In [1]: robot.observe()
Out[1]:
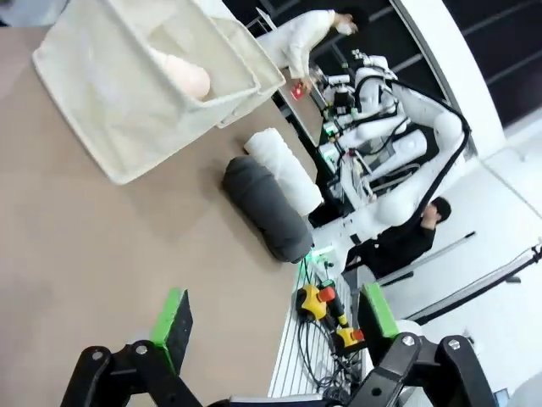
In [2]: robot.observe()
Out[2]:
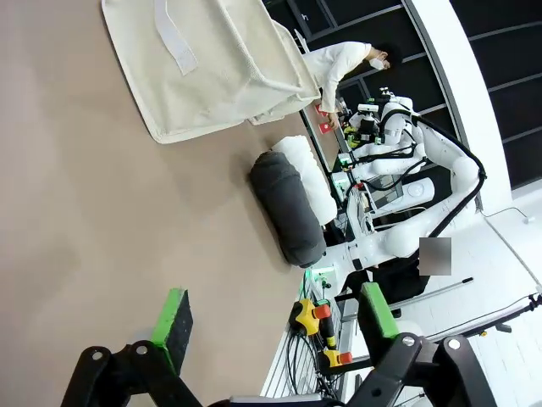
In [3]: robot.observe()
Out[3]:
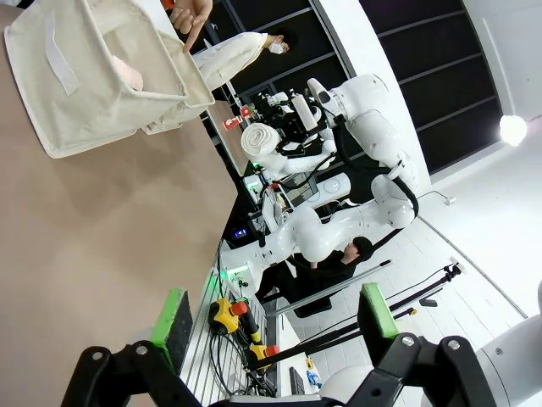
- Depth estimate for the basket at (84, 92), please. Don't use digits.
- one foot
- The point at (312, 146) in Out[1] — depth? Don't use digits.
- six feet
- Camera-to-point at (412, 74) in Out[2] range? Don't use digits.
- thirteen feet
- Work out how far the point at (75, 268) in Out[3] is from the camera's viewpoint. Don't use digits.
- one foot
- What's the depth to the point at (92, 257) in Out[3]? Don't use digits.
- one foot
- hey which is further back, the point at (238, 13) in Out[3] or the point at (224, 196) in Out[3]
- the point at (238, 13) in Out[3]
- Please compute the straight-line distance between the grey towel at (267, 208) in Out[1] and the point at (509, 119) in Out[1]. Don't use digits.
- sixteen feet
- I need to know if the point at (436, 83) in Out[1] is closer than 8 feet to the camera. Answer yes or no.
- no
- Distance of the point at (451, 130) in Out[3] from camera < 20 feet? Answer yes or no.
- yes
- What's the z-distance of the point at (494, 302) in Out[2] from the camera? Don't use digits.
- eight feet
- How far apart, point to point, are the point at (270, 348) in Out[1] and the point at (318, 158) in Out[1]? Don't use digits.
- six feet
